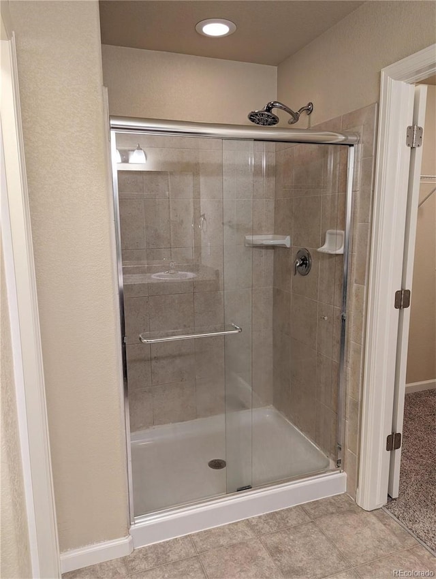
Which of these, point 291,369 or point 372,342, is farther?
point 291,369

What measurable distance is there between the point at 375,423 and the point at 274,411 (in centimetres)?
55

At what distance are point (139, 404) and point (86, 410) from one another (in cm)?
89

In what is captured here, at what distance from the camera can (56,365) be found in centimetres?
166

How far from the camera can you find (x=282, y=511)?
214 centimetres

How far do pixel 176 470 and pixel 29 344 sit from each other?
1224mm

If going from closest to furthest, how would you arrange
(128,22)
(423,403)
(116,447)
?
1. (116,447)
2. (128,22)
3. (423,403)

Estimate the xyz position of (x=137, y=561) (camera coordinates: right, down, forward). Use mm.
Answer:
(-343, 1157, 1828)

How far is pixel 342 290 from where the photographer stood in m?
2.16

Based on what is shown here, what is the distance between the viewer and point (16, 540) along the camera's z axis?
1.06 m

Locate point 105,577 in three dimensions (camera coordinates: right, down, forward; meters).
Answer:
(-0.46, 1.17, 1.75)

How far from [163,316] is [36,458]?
957 mm

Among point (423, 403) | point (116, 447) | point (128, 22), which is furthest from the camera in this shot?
point (423, 403)

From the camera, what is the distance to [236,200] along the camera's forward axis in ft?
6.74

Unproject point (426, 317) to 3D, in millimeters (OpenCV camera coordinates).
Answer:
(1691, 223, 3482)

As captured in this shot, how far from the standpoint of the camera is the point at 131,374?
253 cm

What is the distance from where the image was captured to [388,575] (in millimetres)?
1738

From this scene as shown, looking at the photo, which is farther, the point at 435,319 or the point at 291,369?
the point at 435,319

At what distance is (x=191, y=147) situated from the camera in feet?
6.59

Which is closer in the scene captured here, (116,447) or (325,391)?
(116,447)

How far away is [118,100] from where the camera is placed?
2477 millimetres

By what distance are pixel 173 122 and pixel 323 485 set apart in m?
1.91

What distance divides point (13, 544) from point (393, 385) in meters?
1.68
